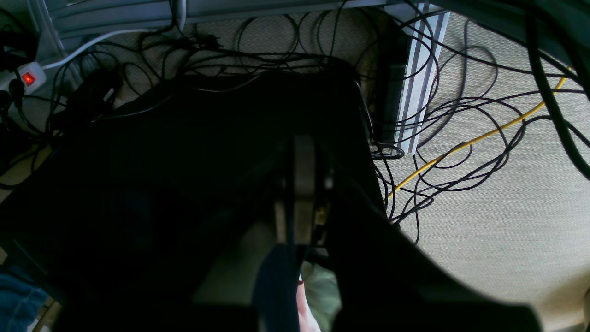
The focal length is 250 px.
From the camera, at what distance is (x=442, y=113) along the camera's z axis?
0.575 m

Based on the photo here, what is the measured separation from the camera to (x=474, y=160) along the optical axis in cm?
65.1

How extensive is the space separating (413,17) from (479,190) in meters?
0.547

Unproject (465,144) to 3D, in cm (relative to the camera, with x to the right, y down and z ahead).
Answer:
(41.2, -6.2, 61.9)

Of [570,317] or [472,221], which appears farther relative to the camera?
[570,317]

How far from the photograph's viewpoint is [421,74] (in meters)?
0.474

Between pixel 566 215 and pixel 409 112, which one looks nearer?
pixel 409 112

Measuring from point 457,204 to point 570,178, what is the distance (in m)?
0.276

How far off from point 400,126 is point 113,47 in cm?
64.8

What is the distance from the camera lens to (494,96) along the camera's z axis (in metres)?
0.538

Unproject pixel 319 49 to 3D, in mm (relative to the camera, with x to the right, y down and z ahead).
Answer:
(38, -233, 487)

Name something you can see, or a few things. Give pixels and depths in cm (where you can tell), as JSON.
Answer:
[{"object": "yellow cable", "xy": [484, 136]}, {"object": "red switch", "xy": [28, 79], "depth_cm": 45.6}]

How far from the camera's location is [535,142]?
23.68 inches

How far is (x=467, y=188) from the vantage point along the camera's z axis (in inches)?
28.25

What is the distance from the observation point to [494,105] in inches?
21.68

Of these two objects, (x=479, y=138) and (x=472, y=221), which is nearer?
(x=479, y=138)

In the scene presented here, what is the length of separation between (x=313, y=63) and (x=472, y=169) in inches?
20.26

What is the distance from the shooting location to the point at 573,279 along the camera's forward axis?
0.914 m
